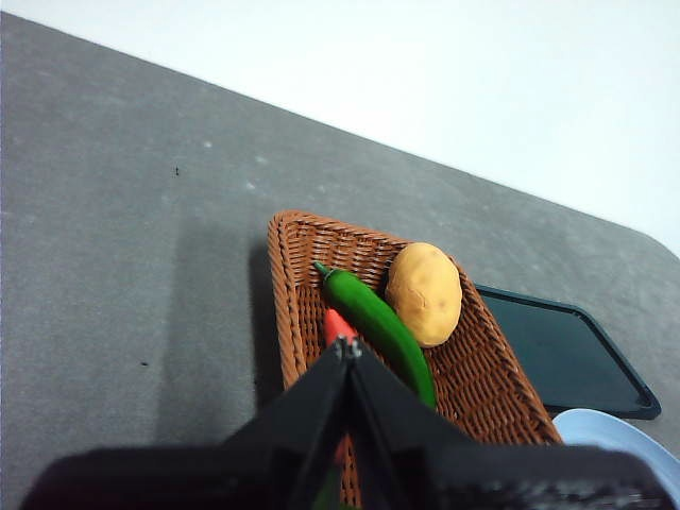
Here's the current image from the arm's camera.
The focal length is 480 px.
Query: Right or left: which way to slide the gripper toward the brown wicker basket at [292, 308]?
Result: left
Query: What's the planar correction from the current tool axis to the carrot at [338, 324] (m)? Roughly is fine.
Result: 0.01 left / 0.10 down
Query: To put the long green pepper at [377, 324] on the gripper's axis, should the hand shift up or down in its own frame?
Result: down
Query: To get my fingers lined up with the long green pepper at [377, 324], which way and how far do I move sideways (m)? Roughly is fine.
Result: 0.02 right
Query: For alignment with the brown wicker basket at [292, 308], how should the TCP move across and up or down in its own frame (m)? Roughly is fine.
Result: 0.04 left / 0.07 down
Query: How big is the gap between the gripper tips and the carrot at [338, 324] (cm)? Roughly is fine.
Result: 23
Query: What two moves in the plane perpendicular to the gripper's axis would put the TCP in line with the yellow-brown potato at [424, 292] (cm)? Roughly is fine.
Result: 6 right / 9 down
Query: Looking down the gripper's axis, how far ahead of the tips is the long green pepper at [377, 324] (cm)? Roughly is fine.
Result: 22
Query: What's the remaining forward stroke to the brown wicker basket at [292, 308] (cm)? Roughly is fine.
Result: 16
